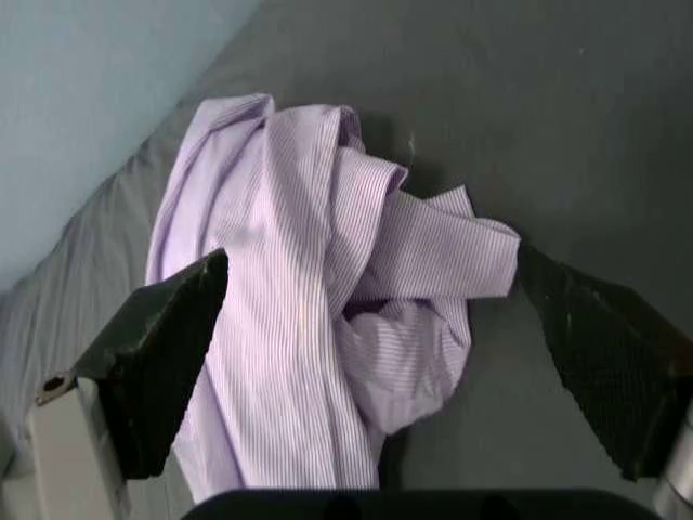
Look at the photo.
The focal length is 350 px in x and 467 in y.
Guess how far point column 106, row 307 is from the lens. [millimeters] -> 578 mm
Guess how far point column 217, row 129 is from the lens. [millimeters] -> 285 mm
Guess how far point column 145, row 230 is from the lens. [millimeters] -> 533 mm
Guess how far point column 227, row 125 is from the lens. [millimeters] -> 286 mm
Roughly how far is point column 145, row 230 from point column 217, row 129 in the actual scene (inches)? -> 12.7 in
